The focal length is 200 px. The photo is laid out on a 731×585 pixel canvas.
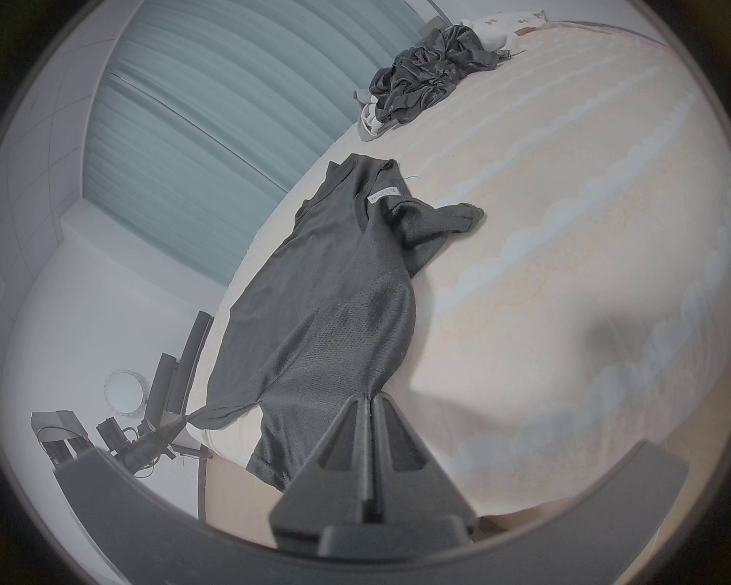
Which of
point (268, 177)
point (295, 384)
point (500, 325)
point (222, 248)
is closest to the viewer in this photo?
point (500, 325)

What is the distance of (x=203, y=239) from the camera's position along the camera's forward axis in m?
1.721

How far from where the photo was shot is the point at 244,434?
19.1 centimetres

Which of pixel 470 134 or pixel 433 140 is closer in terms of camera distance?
pixel 470 134

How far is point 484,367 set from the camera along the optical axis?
0.247 feet

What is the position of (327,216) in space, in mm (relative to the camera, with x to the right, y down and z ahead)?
(-58, -115, 284)

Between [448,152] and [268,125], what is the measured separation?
1.660m

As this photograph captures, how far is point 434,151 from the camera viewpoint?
0.614 feet

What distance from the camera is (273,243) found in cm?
57.5

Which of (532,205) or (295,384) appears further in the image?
(295,384)

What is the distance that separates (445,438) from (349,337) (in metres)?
0.076

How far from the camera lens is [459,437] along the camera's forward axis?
68 mm

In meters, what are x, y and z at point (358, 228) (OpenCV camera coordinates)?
(-0.008, -0.067, 0.200)

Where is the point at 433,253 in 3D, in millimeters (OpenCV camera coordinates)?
(45, -26, 124)

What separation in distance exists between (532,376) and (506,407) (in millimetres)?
16

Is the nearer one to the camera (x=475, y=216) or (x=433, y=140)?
(x=475, y=216)

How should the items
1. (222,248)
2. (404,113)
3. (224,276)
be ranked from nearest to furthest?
1. (404,113)
2. (222,248)
3. (224,276)

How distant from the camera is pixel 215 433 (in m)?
0.262

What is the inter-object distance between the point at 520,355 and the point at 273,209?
1983 millimetres

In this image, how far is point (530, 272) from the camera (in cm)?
7.7

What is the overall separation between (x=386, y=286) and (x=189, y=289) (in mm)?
2802

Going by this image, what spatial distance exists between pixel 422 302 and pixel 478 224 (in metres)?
0.061

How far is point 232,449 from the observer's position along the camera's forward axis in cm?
20.1
